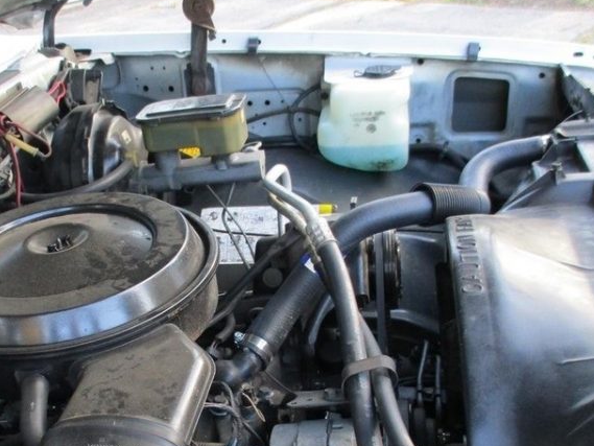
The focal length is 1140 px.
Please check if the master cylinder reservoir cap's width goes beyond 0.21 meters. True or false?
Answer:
False
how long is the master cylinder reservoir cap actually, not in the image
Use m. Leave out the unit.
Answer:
0.17
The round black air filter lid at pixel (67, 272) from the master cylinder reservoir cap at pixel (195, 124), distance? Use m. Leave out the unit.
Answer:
0.44
